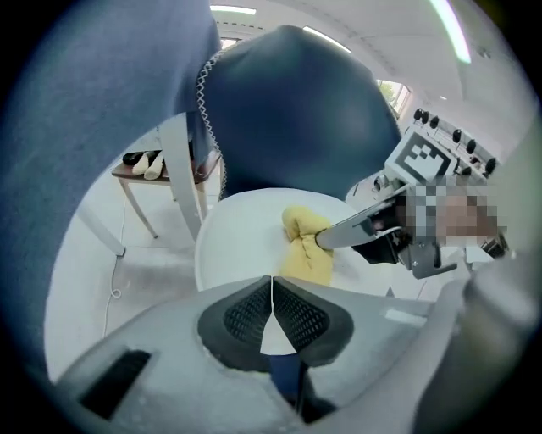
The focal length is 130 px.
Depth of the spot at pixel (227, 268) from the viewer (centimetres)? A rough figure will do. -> approx. 18 centimetres
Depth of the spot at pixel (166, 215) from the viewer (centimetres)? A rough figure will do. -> approx. 79 centimetres
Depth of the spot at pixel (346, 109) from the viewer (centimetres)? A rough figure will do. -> approx. 20 centimetres
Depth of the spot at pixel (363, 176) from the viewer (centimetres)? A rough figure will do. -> approx. 31 centimetres
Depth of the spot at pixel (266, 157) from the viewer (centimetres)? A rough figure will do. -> approx. 26 centimetres
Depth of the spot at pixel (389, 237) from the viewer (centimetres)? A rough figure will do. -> approx. 13 centimetres
